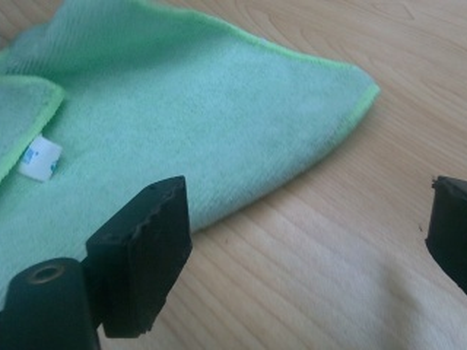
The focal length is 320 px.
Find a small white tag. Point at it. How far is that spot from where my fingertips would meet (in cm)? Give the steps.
Where the fingertips would meet: at (306, 193), depth ≈ 11.2 cm
Small white tag: at (40, 158), depth ≈ 16.0 cm
Forward = object depth - fingertip depth = 16.0 - 11.2 = 4.8 cm
Right of the fingertips ≈ -13.2 cm
Down from the fingertips ≈ -1.5 cm
Straight-line distance = sqrt(forward^2 + right^2 + down^2) = sqrt(4.8^2 + (-13.2)^2 + (-1.5)^2) = 14.1 cm
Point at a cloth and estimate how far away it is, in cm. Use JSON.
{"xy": [175, 110], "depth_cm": 17.9}
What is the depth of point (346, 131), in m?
0.160
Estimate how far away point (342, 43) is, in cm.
20.3
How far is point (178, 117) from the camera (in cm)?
17.6
